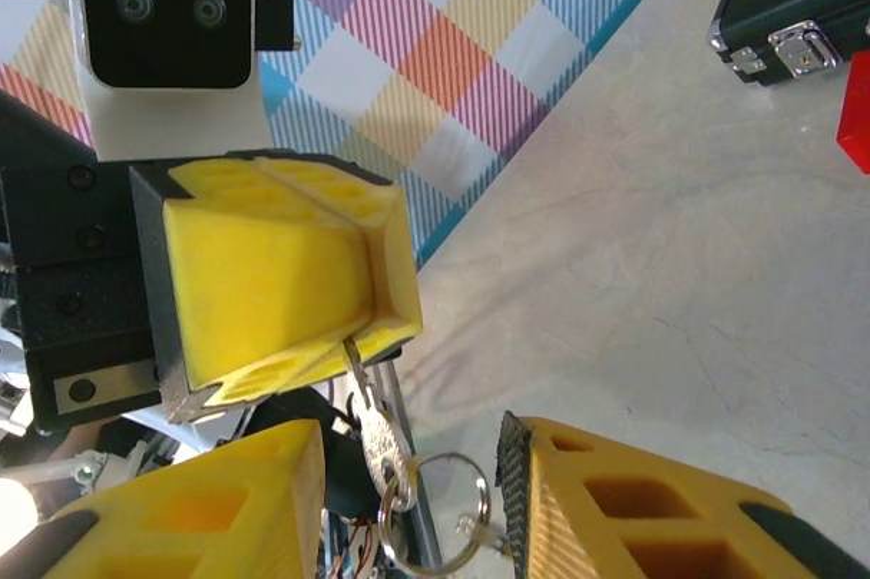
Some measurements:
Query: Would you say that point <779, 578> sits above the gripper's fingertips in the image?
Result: no
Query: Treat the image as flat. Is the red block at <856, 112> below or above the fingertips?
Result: above
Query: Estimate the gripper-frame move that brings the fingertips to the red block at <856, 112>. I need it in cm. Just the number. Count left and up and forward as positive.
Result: -23.6, 0.1, 22.7
